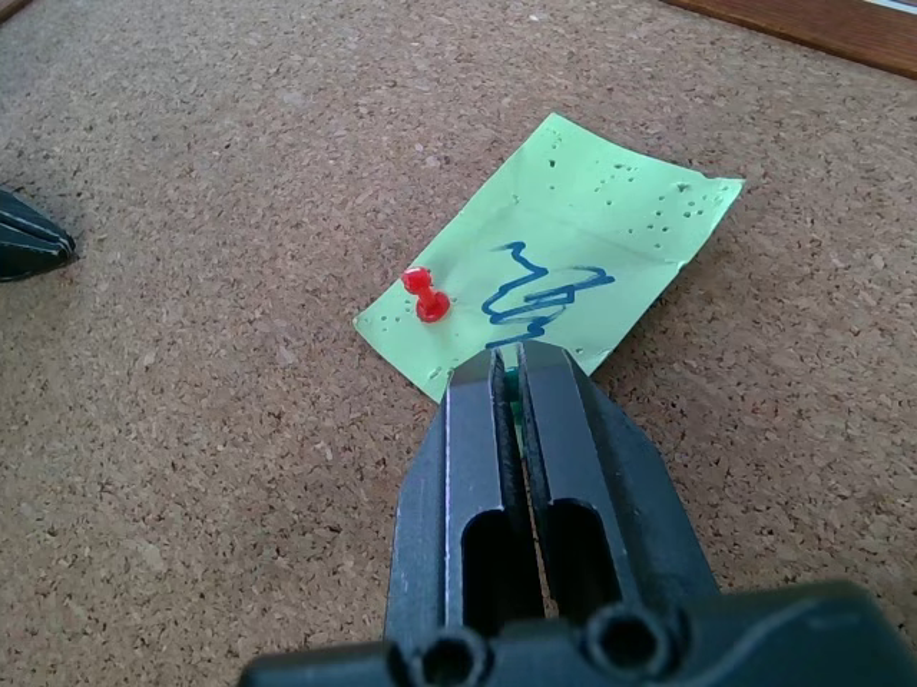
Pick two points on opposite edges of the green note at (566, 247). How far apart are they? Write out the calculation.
Actual size ≈ 7.8 cm
Edge pixels: (426, 394), (652, 159)
Size in the image = √((652 − 426)² + (394 − 159)²) = 326 px
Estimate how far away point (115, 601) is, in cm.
11.9
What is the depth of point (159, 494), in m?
0.128
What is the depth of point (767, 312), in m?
0.127
